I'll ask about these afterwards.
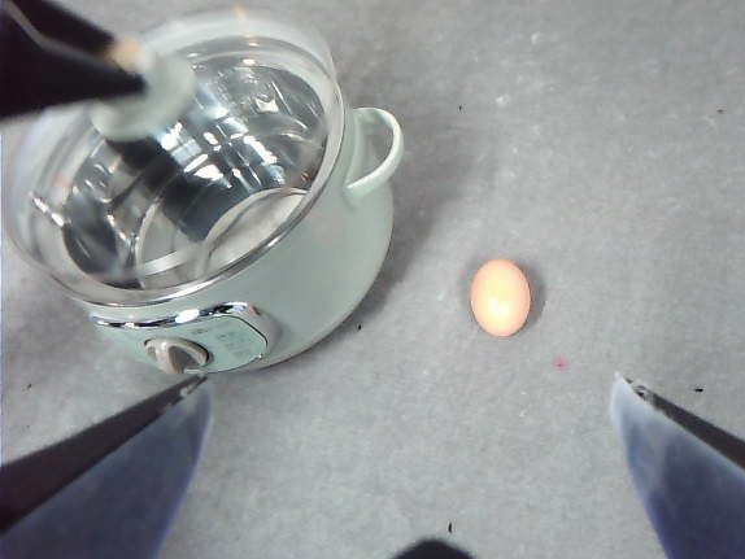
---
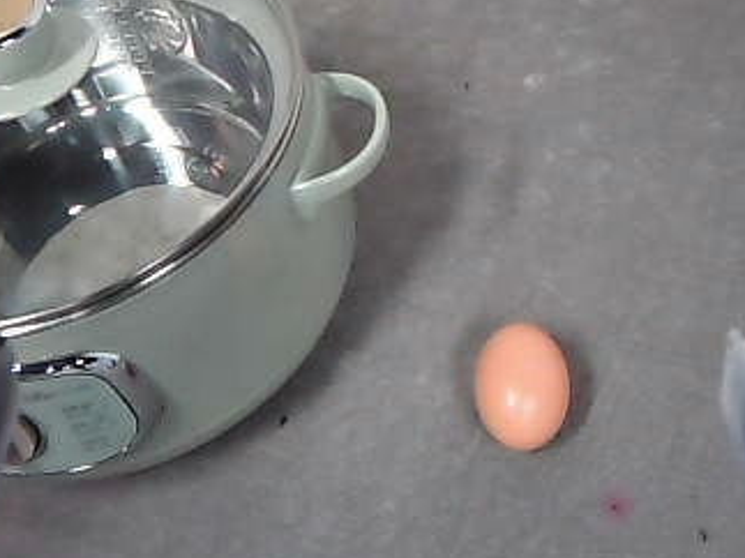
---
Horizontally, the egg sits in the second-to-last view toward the right.
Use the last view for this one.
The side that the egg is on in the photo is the right.
